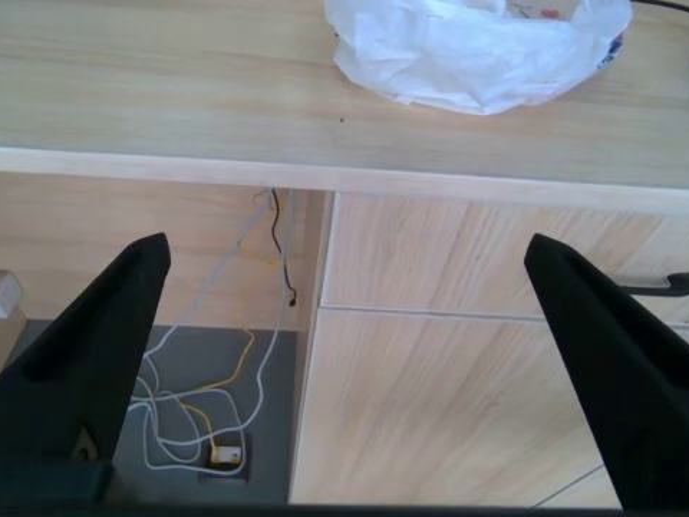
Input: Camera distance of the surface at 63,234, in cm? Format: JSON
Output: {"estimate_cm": 97.7}
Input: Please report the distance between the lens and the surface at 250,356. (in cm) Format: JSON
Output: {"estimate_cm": 120.1}
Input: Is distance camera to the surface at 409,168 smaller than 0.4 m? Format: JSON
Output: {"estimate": true}
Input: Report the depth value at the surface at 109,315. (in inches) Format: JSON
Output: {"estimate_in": 3.7}
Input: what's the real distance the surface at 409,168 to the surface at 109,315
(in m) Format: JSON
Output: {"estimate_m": 0.222}
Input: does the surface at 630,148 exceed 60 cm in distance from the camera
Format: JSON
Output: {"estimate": false}
